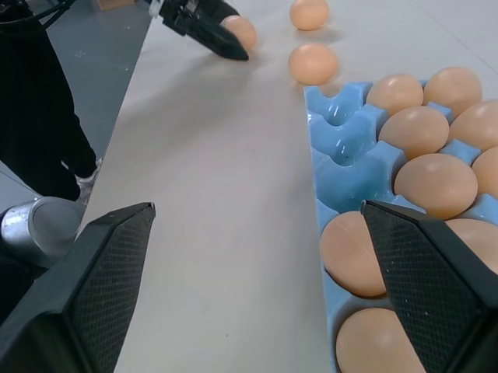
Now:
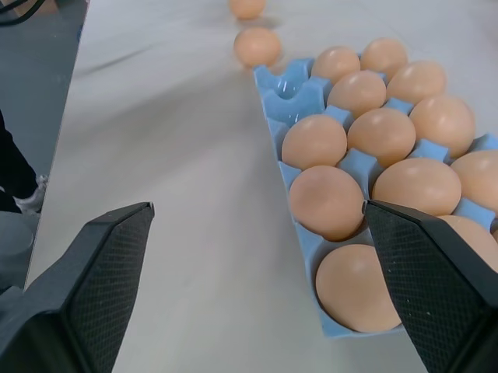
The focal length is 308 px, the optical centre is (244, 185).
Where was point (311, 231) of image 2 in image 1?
[338, 285]
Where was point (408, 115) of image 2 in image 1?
[471, 165]
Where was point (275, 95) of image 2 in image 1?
[324, 121]
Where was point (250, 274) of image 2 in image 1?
[269, 313]
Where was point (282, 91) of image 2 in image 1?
[333, 115]
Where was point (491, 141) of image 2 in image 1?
out of view
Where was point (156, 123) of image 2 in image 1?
[201, 134]
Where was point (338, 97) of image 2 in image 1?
[391, 133]
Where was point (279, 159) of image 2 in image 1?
[317, 196]
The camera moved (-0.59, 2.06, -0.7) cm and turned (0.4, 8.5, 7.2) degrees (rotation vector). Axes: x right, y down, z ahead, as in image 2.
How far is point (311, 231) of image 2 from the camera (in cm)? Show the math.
In image 1: (338, 285)
Lens distortion: small
With the camera's turn undone = (338, 285) rotated by (-0.4, -8.5, -7.2) degrees = (301, 274)
Disparity in y = 274 - 231 = 43 px
Pixels from centre = 274 - 185 = 89 px
Depth = (focal length * move down - pixels from centre * move ahead) / disparity = (308 * 2.06 - 89 * (-0.7)) / 43 = (634.48 - (-62.3)) / 43 = 696.78 / 43 = 16.2 cm
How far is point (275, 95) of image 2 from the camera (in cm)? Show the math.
In image 1: (324, 121)
Lens distortion: small
With the camera's turn undone = (324, 121) rotated by (-0.4, -8.5, -7.2) degrees = (269, 118)
Disparity in y = 118 - 95 = 23 px
Pixels from centre = 118 - 185 = -67 px
Depth = (focal length * move down - pixels from centre * move ahead) / disparity = (308 * 2.06 - (-67) * (-0.7)) / 23 = (634.48 - 46.9) / 23 = 587.58 / 23 = 25.5 cm
